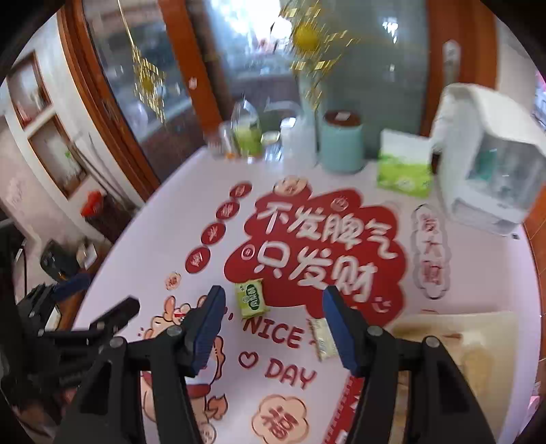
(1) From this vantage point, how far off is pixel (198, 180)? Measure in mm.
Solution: 568 millimeters
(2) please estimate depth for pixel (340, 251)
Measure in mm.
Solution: 354 millimeters
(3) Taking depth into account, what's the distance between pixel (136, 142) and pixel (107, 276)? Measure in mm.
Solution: 814 millimeters
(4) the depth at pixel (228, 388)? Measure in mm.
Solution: 244 millimeters
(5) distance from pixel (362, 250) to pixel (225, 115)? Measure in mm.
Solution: 565 millimeters
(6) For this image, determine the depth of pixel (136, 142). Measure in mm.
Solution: 863 millimeters
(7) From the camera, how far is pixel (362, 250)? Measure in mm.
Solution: 346 millimeters
